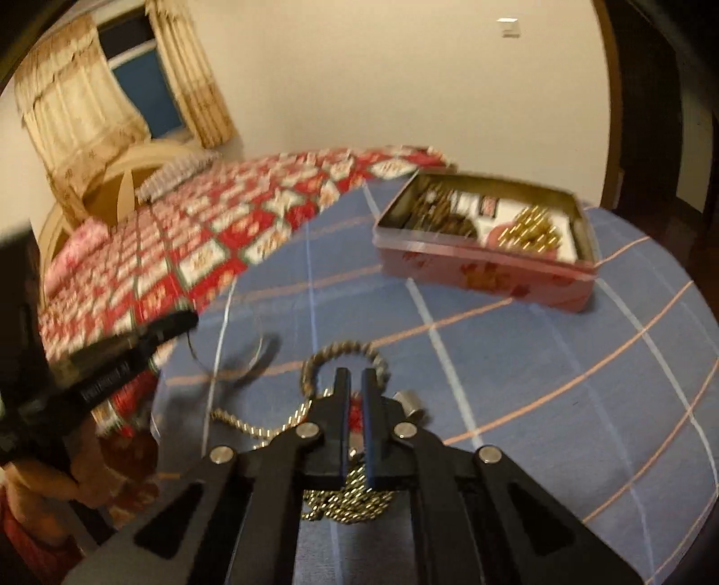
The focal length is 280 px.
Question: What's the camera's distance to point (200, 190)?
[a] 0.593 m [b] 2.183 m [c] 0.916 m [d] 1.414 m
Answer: c

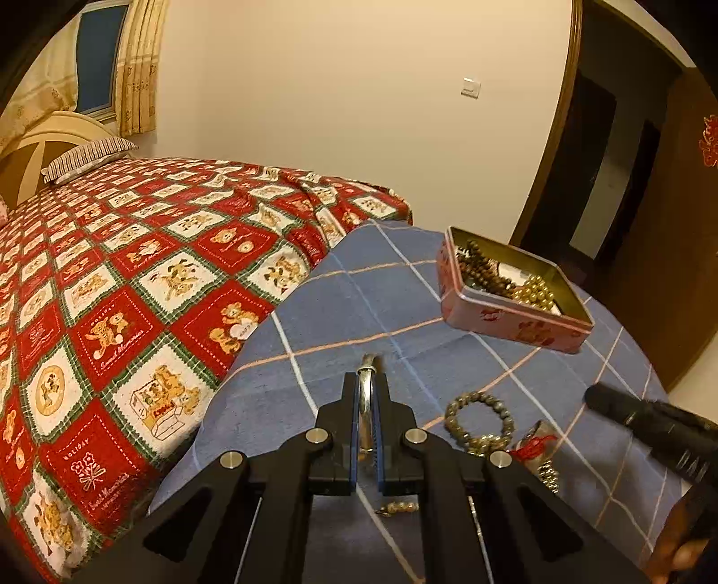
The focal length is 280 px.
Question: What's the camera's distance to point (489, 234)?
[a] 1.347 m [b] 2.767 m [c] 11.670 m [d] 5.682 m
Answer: a

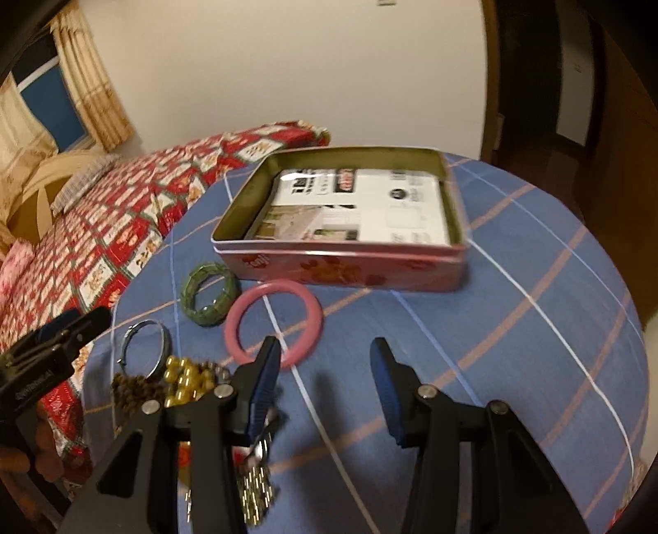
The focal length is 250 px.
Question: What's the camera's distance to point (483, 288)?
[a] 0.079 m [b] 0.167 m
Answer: b

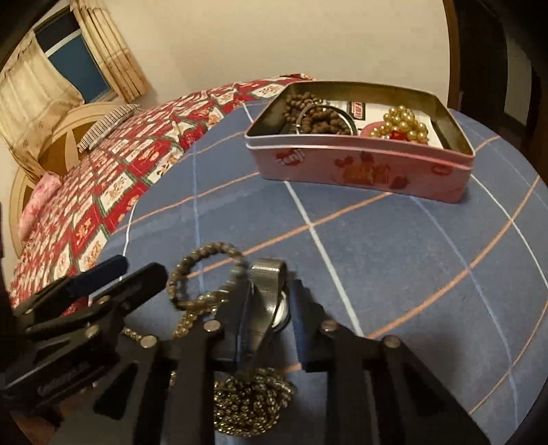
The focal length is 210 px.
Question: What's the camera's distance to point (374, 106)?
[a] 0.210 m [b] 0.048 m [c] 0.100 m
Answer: a

